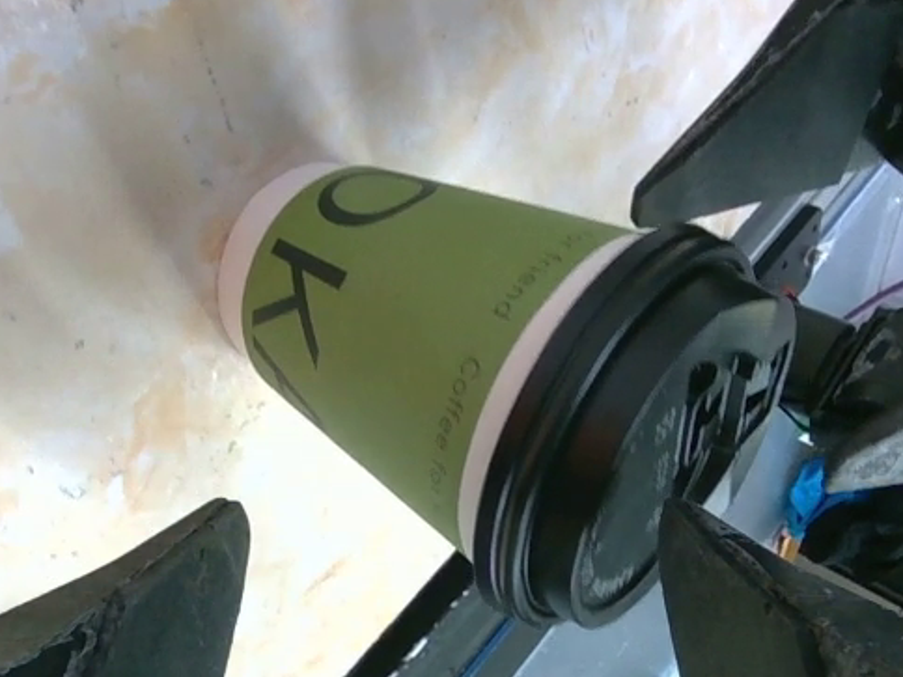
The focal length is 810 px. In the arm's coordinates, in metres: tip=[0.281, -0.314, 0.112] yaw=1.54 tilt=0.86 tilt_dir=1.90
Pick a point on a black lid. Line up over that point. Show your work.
Black lid: pixel (648, 394)
Spot straight below the gripper: (449, 517)
Gap right in the image ≈ 0.023 m
Gap up in the image ≈ 0.027 m
Image right, in the arm's axes = (cos(yaw), sin(yaw)) = (cos(1.54), sin(1.54)) = (0.031, 1.000)
Image up, in the arm's axes = (-sin(yaw), cos(yaw)) = (-1.000, 0.031)
Move = gap right × image right + gap up × image up = 0.023 × (0.031, 1.000) + 0.027 × (-1.000, 0.031) = (-0.026, 0.024) m
New position = tip + move = (0.281, -0.314) + (-0.026, 0.024) = (0.255, -0.290) m
Distance to move = √((-0.026)² + 0.024²) = 0.035 m
Lined up already (within 0.02 m)? 0.035 ≥ 0.02, so no
